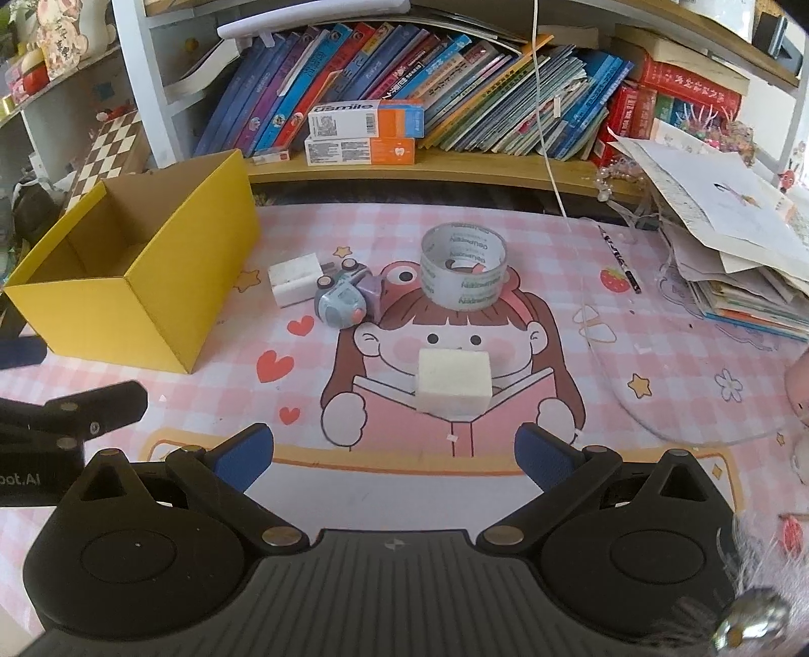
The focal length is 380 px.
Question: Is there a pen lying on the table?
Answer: Yes, a black-and-white pen is lying on the right side of the table.

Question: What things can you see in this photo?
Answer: I can see a row of books on a shelf, a yellow box, a roll of tape, a small toy, white blocks, a pen, a stack of papers, a checkered board and a black gripper.

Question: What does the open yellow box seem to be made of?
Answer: It seems to be made of cardboard.

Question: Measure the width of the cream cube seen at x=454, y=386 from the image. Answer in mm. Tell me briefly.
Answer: 54 millimeters

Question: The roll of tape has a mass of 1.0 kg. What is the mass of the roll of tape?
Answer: The roll of tape has a mass of 1.0 kg.

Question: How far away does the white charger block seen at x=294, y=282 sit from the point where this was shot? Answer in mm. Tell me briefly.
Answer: The depth is 336 millimeters.

